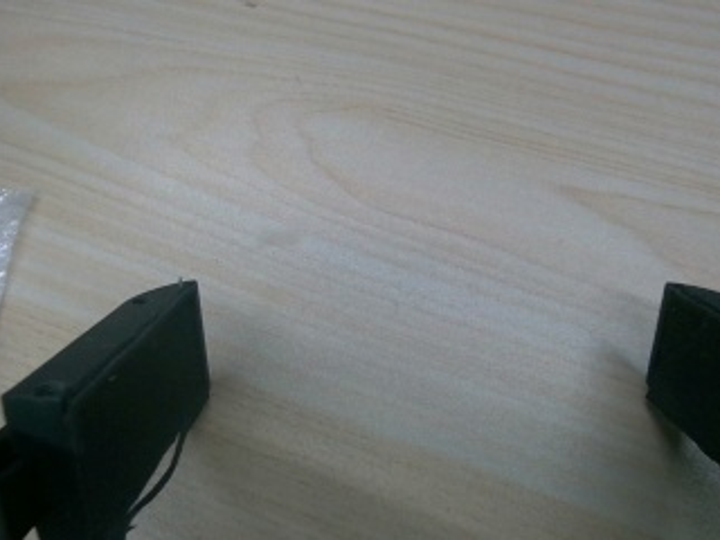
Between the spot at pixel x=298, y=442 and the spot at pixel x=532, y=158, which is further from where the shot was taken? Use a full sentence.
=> Between the spot at pixel x=532, y=158 and the spot at pixel x=298, y=442, the greater distance from the camera belongs to the spot at pixel x=532, y=158.
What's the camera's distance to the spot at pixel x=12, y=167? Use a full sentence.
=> From where the picture was taken, the spot at pixel x=12, y=167 is about 13 cm away.
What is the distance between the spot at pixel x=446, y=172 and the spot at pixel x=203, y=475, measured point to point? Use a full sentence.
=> Measured in 3D, the distance from the spot at pixel x=446, y=172 to the spot at pixel x=203, y=475 is 9 cm.
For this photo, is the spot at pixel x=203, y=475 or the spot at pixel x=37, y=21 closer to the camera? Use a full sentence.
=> When the spot at pixel x=203, y=475 and the spot at pixel x=37, y=21 are compared by distance to the camera, the closer is the spot at pixel x=203, y=475.
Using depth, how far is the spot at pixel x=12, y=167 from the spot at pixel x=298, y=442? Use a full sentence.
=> Between the spot at pixel x=12, y=167 and the spot at pixel x=298, y=442, the distance is 10 cm.
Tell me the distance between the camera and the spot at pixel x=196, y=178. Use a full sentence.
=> Along the camera's viewing axis, the spot at pixel x=196, y=178 is 13 cm out.
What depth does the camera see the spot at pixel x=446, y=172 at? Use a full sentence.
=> Relative to the camera, the spot at pixel x=446, y=172 sits at a depth of 12 cm.
